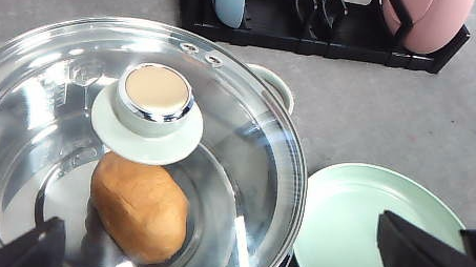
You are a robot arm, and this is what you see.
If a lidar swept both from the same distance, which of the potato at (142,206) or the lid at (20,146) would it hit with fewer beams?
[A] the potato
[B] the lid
[A] the potato
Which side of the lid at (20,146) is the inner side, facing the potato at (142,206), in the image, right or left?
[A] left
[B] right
[B] right
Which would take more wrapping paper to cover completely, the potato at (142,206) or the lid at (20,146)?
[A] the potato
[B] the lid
[B] the lid
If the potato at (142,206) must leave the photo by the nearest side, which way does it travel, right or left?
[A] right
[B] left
[B] left
